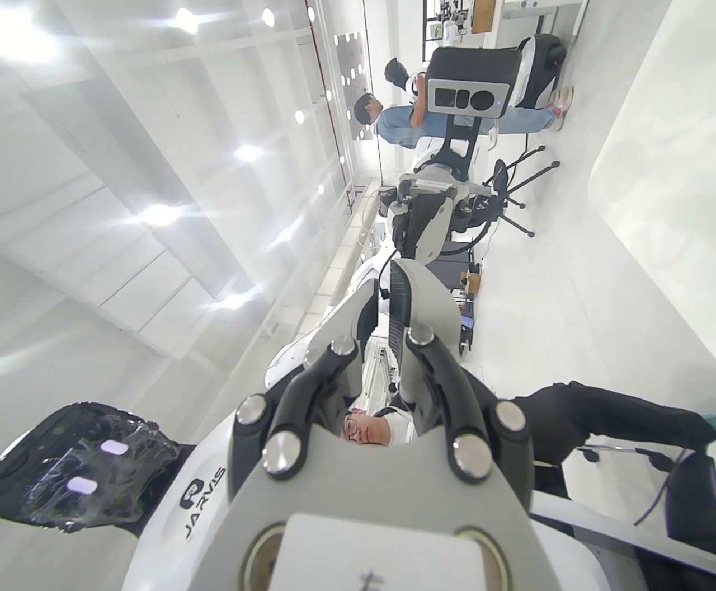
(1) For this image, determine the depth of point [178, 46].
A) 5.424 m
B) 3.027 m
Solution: B
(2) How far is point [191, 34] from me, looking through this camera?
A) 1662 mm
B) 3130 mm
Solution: B
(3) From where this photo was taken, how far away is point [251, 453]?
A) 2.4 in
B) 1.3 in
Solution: A
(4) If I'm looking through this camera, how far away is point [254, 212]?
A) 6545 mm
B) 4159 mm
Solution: B
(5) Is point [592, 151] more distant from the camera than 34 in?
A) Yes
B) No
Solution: A
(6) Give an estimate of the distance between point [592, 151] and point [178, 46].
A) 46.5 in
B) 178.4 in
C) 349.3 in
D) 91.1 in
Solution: B
